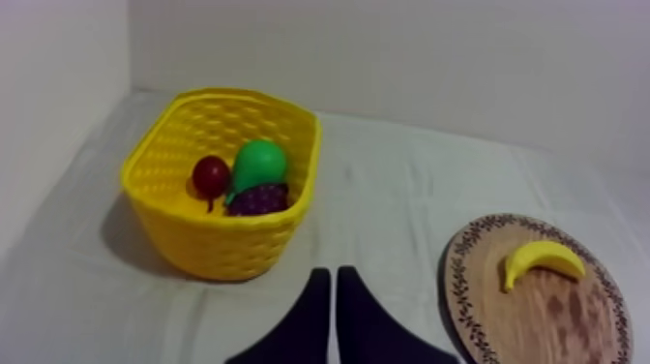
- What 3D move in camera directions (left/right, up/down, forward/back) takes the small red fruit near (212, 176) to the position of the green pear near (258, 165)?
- 2.1 inches to the right, 0.5 inches up, 0.3 inches forward
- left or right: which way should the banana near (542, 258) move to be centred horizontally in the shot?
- Left
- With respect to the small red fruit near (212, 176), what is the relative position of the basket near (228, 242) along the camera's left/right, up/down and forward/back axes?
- 2.0 inches to the right, 2.3 inches down, 4.5 inches back
